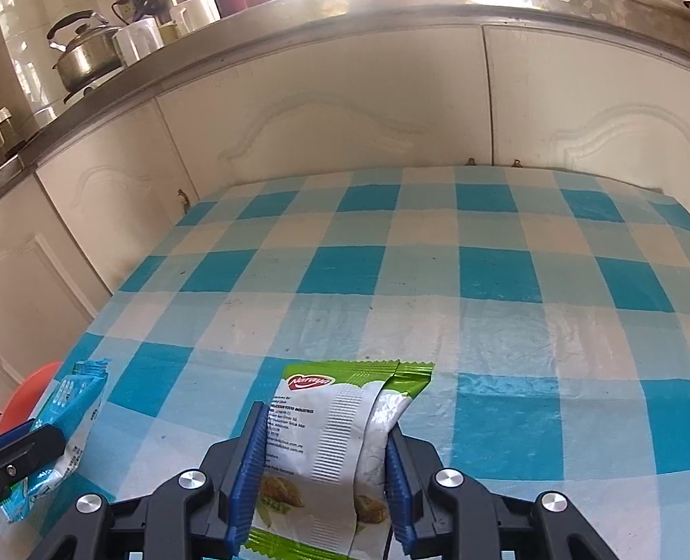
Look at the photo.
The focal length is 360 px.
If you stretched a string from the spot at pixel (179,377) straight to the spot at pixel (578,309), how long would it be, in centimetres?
Best guess: 25.8 centimetres.
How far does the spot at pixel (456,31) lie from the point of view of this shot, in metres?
The camera is 0.274 metres from the spot at pixel (456,31).
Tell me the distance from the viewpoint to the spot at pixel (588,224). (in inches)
Roughly 10.0 inches.
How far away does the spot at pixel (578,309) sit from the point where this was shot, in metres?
About 0.189 metres from the camera.
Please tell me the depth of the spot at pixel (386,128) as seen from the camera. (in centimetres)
It's 36.6 centimetres away.
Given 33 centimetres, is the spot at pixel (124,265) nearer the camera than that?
no
